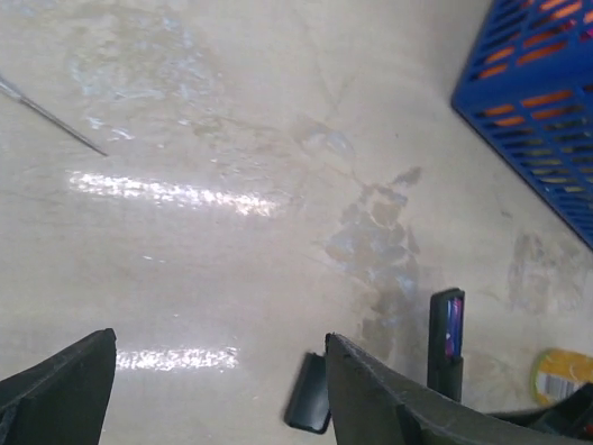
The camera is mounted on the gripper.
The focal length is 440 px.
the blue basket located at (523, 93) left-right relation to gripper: right
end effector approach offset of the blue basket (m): 0.223
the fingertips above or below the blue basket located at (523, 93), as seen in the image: below
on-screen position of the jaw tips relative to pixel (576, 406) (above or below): above
